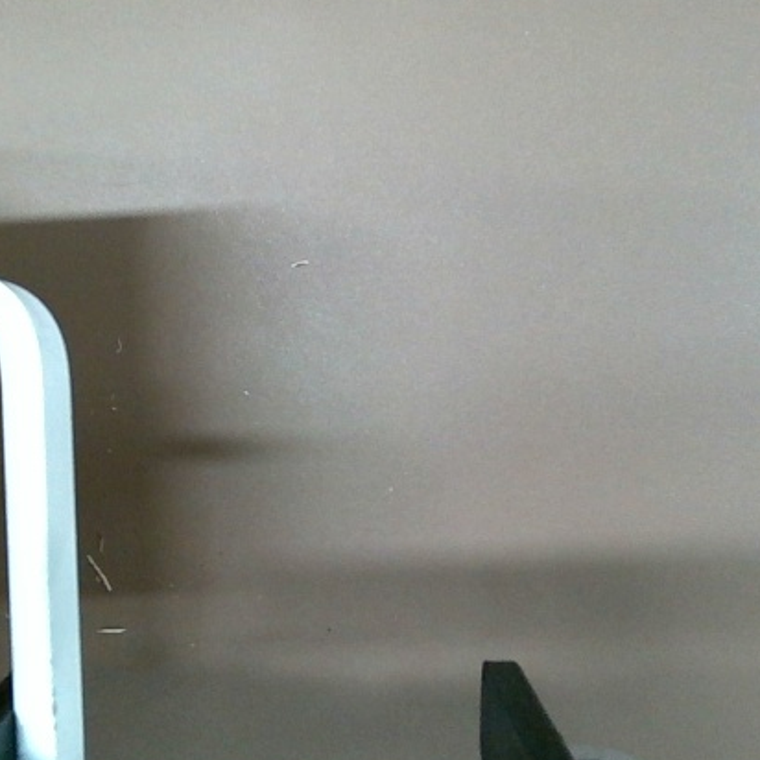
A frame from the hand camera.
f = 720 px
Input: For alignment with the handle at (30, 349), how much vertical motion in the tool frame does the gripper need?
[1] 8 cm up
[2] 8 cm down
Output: 1
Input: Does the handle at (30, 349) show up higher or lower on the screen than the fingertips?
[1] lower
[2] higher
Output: 2
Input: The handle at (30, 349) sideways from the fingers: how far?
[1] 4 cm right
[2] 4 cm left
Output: 2
